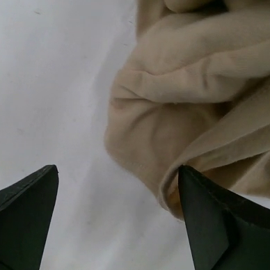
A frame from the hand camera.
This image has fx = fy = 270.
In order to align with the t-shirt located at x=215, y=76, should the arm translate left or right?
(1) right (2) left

1

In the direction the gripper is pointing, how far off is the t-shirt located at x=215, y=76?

1.8 cm

